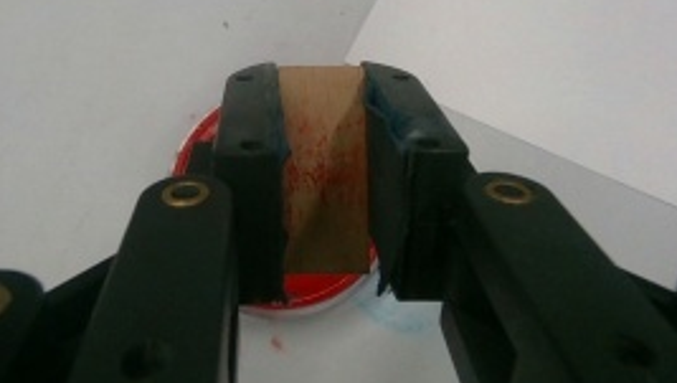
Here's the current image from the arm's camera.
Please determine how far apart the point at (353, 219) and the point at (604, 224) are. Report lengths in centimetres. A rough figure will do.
12
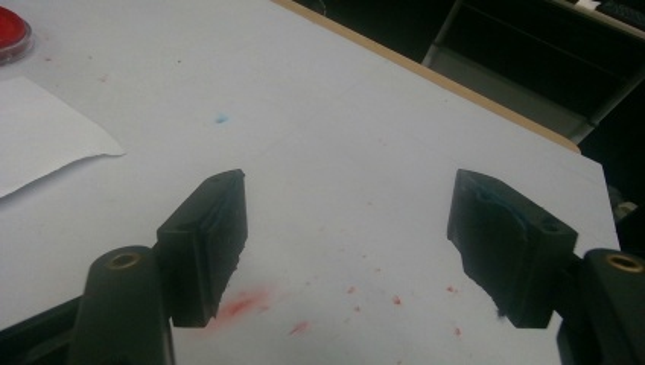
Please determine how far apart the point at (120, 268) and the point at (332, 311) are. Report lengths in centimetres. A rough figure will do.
13
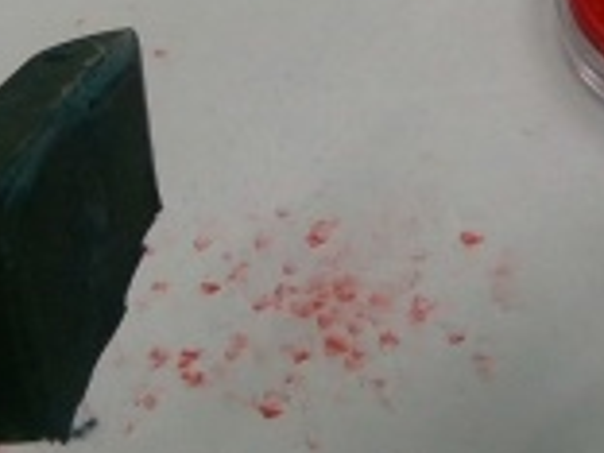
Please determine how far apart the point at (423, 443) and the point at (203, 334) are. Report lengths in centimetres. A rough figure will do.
5
